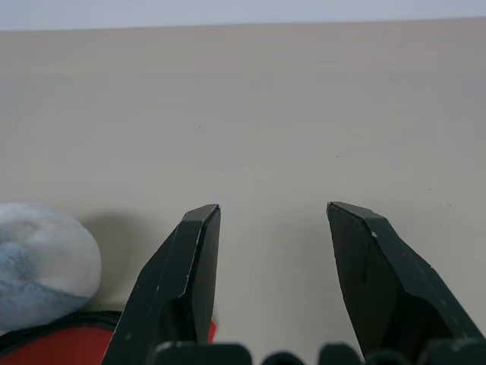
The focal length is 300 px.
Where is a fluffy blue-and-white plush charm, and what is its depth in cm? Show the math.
Location: (49, 254)
Endpoints: (50, 209), (50, 322)
Apparent span = 322 − 209 = 113 px
Actual span ≈ 6.2 cm
Depth = focal length × actual span / apparent span = 300 × 6.2 / 113 = 16.5 cm
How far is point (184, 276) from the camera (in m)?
0.06
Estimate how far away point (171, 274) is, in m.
0.06
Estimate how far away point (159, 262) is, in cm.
6.6
